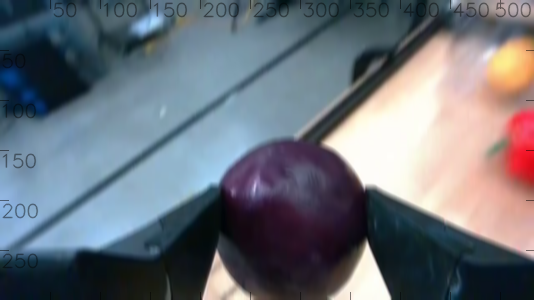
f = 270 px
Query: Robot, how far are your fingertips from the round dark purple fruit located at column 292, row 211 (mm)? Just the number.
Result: 22
